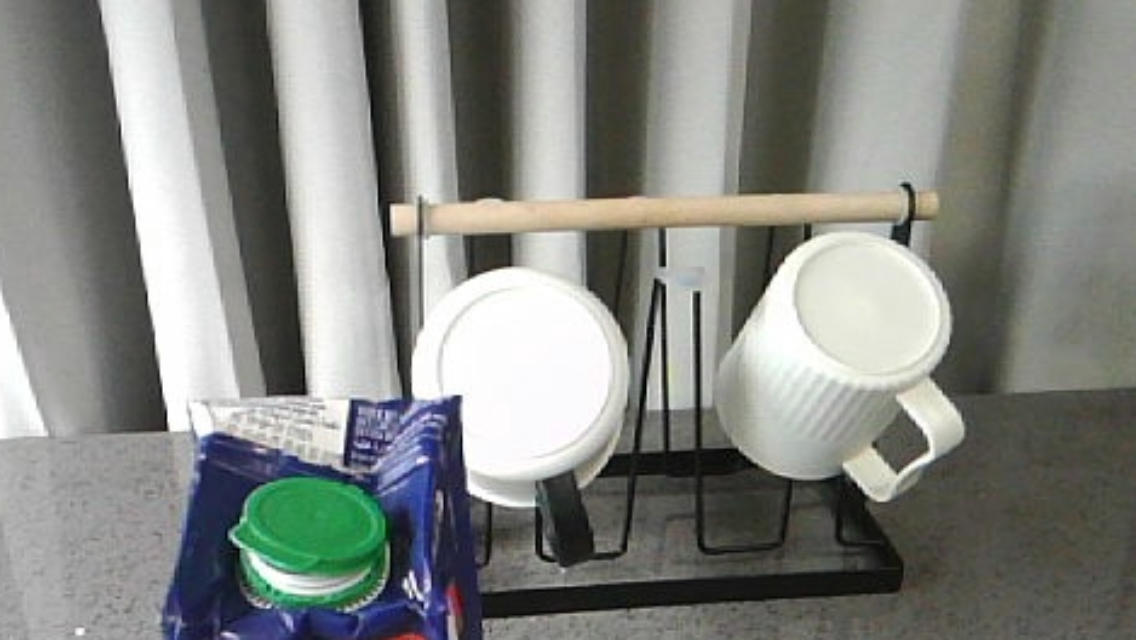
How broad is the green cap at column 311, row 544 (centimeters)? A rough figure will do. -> 3 centimeters.
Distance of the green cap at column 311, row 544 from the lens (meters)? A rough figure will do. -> 0.25 meters.
